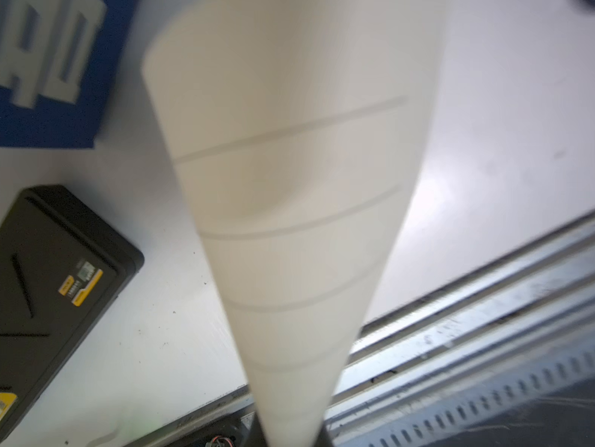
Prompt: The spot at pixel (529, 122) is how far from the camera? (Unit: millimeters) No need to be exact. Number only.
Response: 178

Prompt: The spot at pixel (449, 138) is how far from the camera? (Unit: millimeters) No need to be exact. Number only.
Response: 180

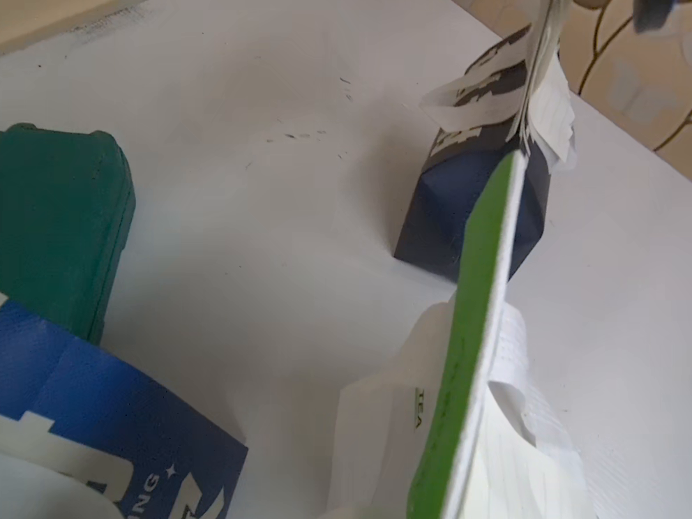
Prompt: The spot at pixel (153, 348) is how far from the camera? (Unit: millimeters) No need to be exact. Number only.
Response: 357

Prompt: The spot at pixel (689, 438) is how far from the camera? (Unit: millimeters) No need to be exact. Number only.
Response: 354

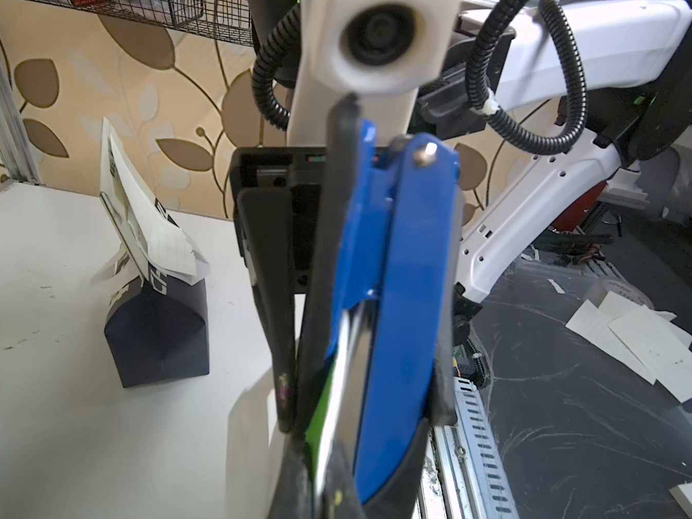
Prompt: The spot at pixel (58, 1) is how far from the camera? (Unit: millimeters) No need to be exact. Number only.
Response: 404

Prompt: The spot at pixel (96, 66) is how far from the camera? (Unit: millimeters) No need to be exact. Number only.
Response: 568

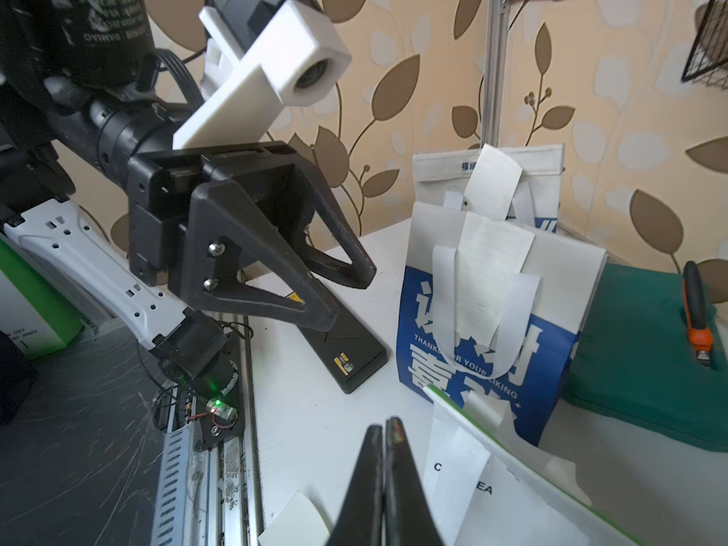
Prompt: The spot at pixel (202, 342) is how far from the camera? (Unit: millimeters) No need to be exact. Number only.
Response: 473

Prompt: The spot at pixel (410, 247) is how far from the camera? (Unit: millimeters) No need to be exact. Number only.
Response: 373

